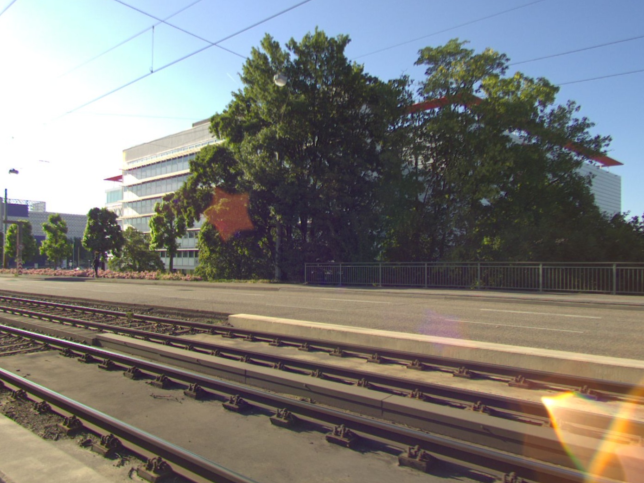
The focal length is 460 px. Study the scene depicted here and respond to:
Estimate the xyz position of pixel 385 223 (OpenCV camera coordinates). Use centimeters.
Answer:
(356, -101, 2693)

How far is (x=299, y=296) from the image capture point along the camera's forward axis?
20.0 metres

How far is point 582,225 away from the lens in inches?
969

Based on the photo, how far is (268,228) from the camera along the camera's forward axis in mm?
31296

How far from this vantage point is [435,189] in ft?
97.6

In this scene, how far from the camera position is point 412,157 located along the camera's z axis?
27156 millimetres

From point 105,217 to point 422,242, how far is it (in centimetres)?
2985

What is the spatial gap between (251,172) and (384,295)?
33.7ft

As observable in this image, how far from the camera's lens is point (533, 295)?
1885cm

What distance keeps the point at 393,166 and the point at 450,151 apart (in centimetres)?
335

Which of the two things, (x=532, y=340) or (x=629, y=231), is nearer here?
(x=532, y=340)

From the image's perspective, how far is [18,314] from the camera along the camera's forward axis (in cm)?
1268

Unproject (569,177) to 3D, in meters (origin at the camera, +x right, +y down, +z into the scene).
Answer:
(12.40, -3.14, 24.86)

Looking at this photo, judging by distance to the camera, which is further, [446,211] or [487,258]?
[446,211]

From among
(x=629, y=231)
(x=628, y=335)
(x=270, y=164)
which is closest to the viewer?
(x=628, y=335)

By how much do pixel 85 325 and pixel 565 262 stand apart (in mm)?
19699

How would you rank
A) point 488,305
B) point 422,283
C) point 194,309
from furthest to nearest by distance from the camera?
point 422,283 → point 488,305 → point 194,309

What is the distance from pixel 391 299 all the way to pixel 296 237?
17.3 meters

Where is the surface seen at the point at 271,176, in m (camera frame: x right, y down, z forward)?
(-2.93, -3.64, 26.73)

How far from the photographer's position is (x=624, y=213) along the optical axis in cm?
2614

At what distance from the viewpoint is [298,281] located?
2782cm

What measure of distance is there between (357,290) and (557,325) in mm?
11647

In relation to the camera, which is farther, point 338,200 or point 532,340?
point 338,200
